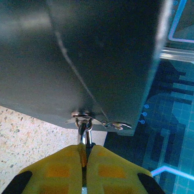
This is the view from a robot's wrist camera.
Question: For the TCP to reach the silvery fitting at (83, 115), what translation is needed in the TCP frame?
Answer: 0.1 centimetres left / 1.9 centimetres up / 1.2 centimetres forward

